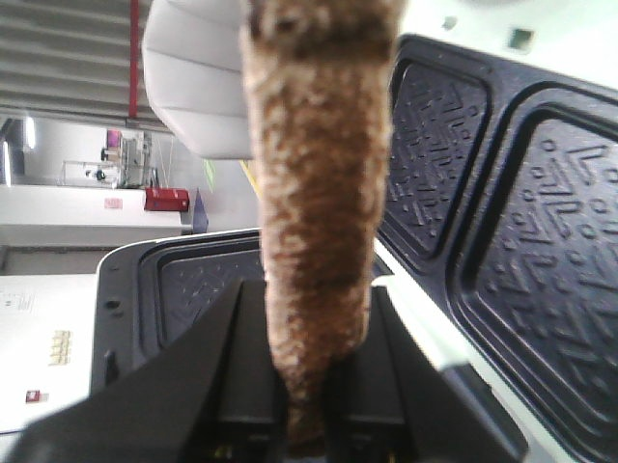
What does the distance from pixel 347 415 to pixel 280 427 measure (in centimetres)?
1.2

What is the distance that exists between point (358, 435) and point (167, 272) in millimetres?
269

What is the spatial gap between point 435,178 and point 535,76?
87 mm

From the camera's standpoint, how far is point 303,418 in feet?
0.294

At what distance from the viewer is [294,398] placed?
87mm

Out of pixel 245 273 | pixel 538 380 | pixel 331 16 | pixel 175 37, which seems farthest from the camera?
pixel 175 37

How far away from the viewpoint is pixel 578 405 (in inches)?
7.67

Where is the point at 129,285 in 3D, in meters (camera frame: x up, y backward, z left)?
(-0.047, -0.297, 0.112)

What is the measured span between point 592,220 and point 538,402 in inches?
3.30

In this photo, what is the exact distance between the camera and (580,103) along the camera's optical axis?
0.649ft

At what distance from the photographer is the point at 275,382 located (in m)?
0.082

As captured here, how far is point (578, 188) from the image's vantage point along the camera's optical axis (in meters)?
0.202

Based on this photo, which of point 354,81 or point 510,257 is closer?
point 354,81

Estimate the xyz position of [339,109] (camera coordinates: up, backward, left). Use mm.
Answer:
(13, -59, -4)

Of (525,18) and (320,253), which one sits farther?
(525,18)

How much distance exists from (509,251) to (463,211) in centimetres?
3.7

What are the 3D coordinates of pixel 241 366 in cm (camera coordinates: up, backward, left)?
(-2.8, -8.5, 1.2)

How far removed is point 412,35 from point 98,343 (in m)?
0.263

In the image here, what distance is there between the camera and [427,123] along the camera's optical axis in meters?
0.300

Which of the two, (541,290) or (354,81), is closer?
(354,81)

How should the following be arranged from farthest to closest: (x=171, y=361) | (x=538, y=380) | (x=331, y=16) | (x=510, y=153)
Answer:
(x=510, y=153), (x=538, y=380), (x=171, y=361), (x=331, y=16)

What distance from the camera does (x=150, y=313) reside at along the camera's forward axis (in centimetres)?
28.1

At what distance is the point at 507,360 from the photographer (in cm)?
23.0
